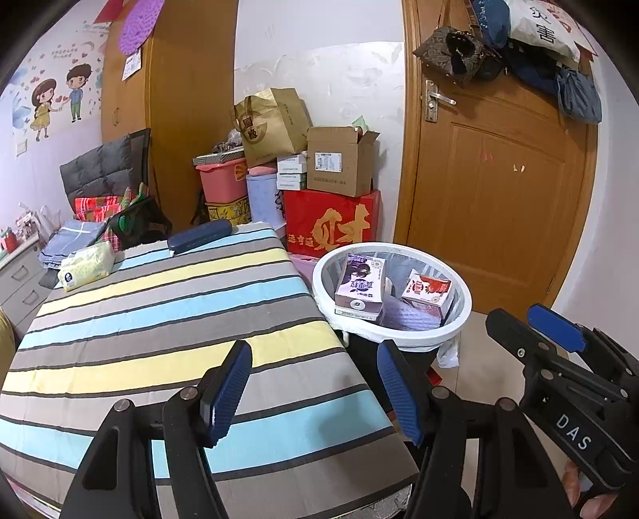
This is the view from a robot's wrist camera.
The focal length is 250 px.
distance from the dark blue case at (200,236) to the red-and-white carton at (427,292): 431 mm
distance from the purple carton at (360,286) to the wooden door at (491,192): 867 mm
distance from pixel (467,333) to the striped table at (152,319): 1112 mm
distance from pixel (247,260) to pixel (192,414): 358 mm
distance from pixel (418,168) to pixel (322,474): 993 mm
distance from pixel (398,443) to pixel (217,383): 159 mm
